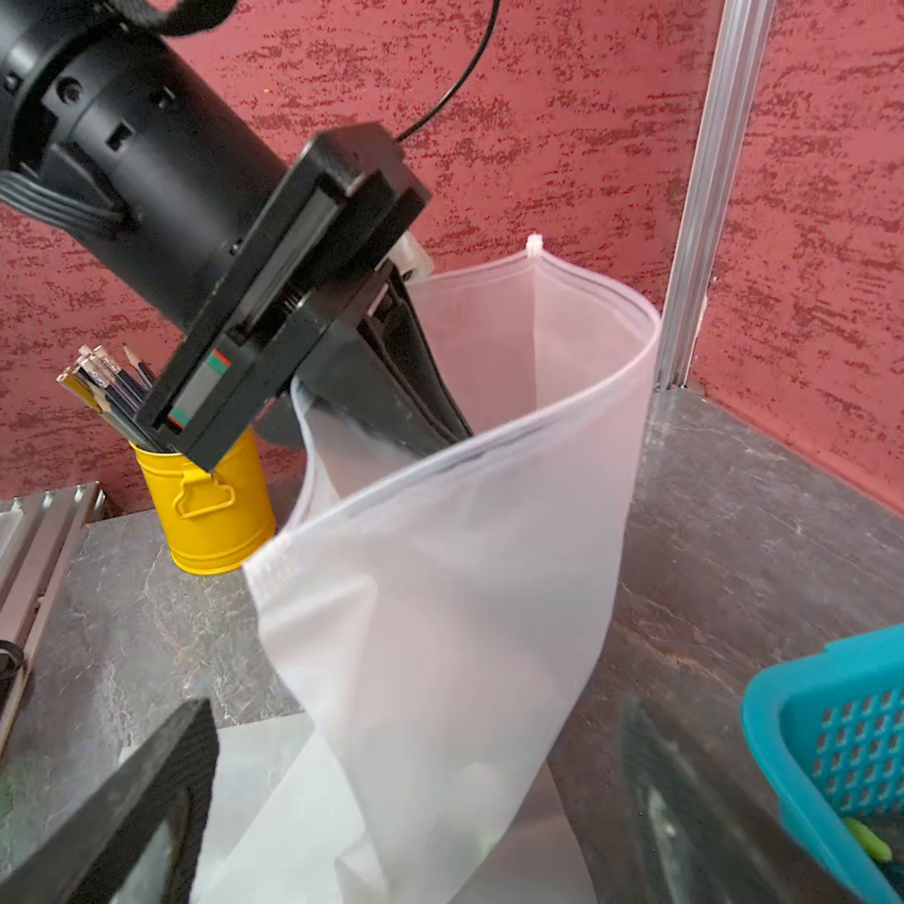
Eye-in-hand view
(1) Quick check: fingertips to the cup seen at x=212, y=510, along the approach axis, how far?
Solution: 26.8 centimeters
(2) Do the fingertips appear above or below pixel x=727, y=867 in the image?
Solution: above
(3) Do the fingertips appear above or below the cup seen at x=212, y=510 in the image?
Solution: below
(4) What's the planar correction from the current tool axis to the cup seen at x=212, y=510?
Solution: left by 16.1 centimeters, then down by 13.2 centimeters
